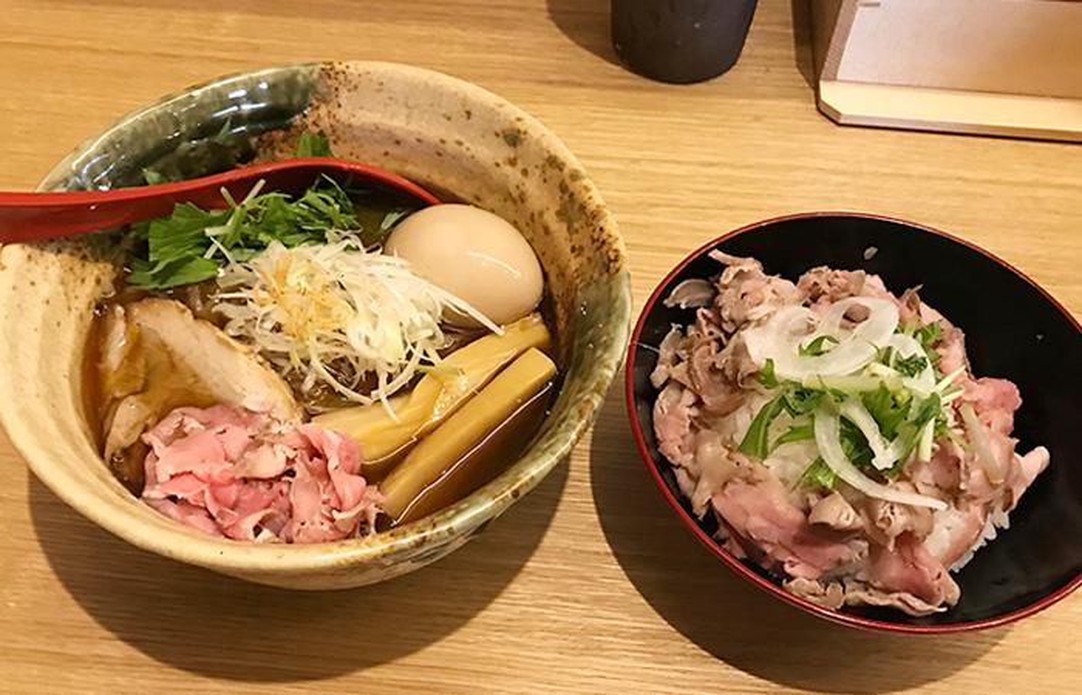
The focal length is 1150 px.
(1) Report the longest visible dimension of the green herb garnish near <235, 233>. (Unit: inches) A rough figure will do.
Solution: 3
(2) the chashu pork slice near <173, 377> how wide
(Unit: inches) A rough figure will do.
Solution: 2
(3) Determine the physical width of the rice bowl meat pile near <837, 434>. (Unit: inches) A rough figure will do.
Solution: 4
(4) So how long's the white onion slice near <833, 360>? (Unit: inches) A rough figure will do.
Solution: 2
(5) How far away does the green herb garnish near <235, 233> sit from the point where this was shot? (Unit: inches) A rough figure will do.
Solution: 14
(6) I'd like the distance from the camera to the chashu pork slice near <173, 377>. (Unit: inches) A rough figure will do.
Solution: 14
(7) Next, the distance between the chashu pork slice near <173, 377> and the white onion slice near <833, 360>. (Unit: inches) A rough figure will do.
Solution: 8
